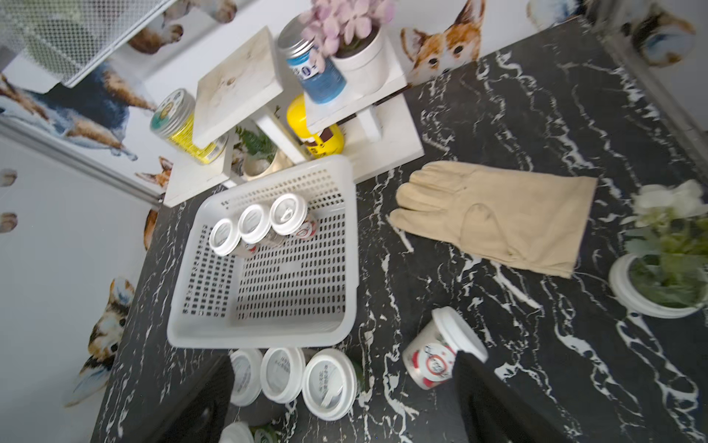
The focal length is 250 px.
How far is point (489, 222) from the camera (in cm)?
35.9
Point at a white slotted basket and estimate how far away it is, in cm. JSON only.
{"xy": [281, 297], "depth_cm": 46.7}
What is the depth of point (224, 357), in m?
0.09
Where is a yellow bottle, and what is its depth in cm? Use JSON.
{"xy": [325, 143], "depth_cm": 48.1}
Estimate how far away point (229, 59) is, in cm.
42.5
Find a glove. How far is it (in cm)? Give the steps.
Location: (512, 217)
Edges: (481, 255), (499, 168)
Size in pixels = √((499 - 481)² + (255 - 168)²) = 89 px
Physical size ≈ 13.3 cm
Depth = focal length · physical size / size in pixels = 250 · 13.3 / 89 = 37.4 cm
